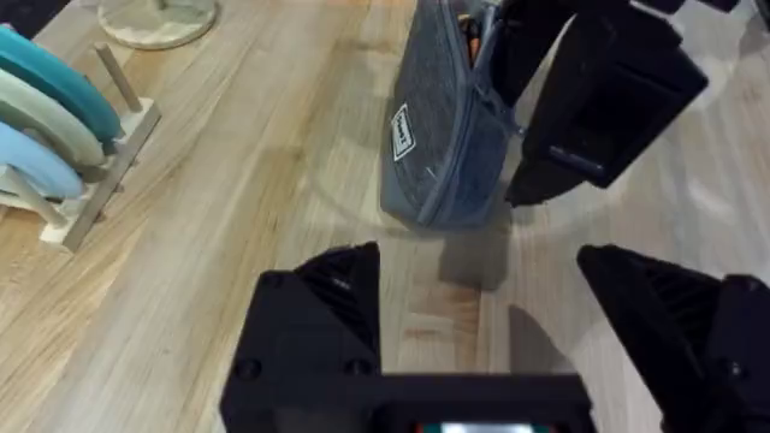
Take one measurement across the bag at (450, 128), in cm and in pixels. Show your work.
Actual size ≈ 11.4 cm
Edges: (434, 226), (466, 41)
Size in the image = sqrt((466 - 434)^2 + (226 - 41)^2) = 188 px
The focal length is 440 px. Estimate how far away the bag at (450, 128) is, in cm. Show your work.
Distance = focal length * actual size / size in the image = 440 * 11.4 / 188 = 26.7 cm
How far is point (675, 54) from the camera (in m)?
0.138
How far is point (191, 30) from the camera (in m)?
0.389
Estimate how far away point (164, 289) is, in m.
0.273
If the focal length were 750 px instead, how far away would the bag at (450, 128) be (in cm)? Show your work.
Distance = focal length * actual size / size in the image = 750 * 11.4 / 188 = 45.5 cm
